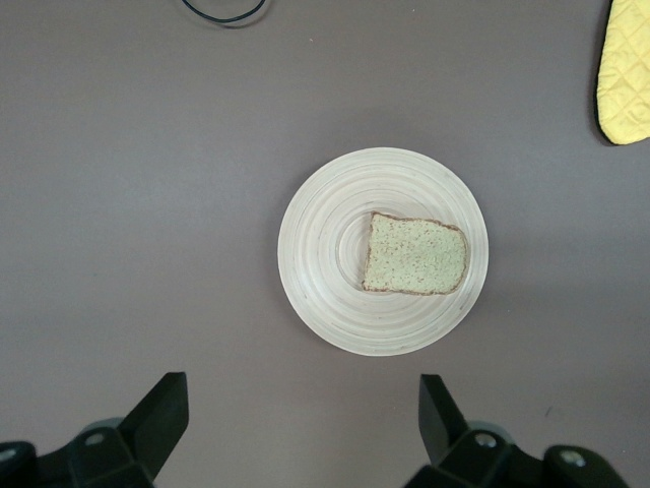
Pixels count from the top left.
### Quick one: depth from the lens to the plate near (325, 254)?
59.6 centimeters

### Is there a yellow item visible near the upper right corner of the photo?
Yes, a yellow item is visible near the upper right corner.

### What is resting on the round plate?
A slice of bread is resting on the plate.

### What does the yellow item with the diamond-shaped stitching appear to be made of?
Quilted fabric

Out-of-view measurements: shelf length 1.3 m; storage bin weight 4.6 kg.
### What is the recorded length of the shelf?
1.3 m

